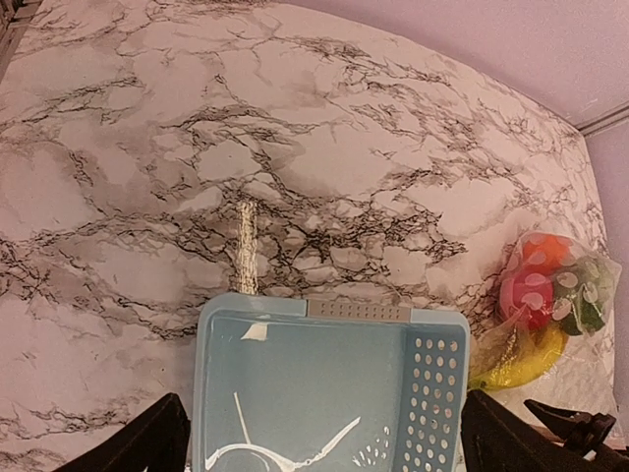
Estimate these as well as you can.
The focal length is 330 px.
In the camera's view, would moving the gripper a little to the right bring it sideways nearer to the yellow banana? Answer: yes
Seen from the wrist camera, if a straight sideways move brings the gripper against the yellow banana, which side of the yellow banana, right or left, gets touched? Answer: left
